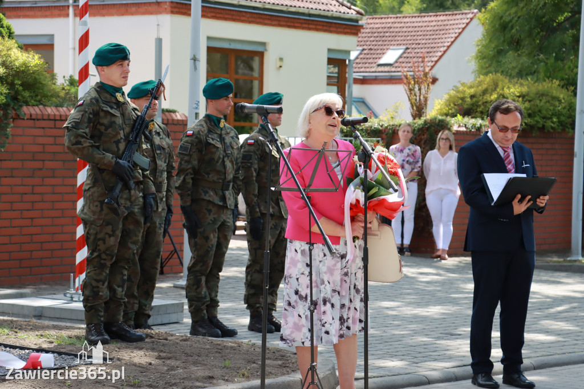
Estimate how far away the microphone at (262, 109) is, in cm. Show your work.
Edge pixels: (234, 107), (283, 110)
Physical size parallel to the image plane: about 29.2 cm
Apparent size = sqrt((283 - 234)^2 + (110 - 107)^2) = 49 px
Focal length: about 1300 px
Depth = focal length * physical size / apparent size = 1300 * 29.2 / 49 = 774.7 cm
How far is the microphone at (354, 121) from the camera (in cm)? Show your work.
Edge pixels: (340, 121), (368, 121)
Physical size parallel to the image plane: about 16.8 cm
Apparent size = 368 - 340 = 28 px
Depth = focal length * physical size / apparent size = 1300 * 16.8 / 28 = 780.0 cm
